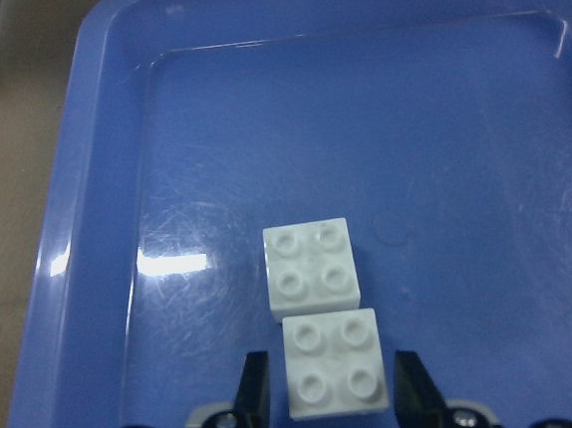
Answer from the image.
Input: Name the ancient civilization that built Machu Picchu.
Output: Machu Picchu was built by the Inca.
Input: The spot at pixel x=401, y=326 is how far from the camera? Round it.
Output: Maybe 7 inches.
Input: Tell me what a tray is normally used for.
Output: A tray is normally used for holding or carrying things.
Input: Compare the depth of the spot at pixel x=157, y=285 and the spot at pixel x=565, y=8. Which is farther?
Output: That's the spot at pixel x=565, y=8.
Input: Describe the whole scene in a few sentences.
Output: Two light grey toy bricks, each with four round studs on top, sit next to each other in a shallow blue tray. The dark fingers of a gripper are at the bottom edge, on either side of the nearer brick. A brownish surface shows beyond the tray on the left.
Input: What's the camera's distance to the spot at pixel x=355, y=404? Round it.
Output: Its depth is about 6 inches.
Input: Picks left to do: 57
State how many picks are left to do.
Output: 57 picks
